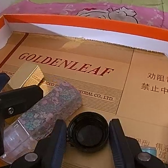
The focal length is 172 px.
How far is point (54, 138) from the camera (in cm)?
9.6
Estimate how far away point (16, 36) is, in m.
0.228
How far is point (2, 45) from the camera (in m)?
0.219
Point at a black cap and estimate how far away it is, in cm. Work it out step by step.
Location: (87, 131)
Edge pixels: (87, 111), (87, 152)
Size in the image = 152 − 111 = 41 px
Physical size ≈ 3.1 cm
Depth = focal length × physical size ÷ size in the image = 172 × 3.1 ÷ 41 = 13.0 cm
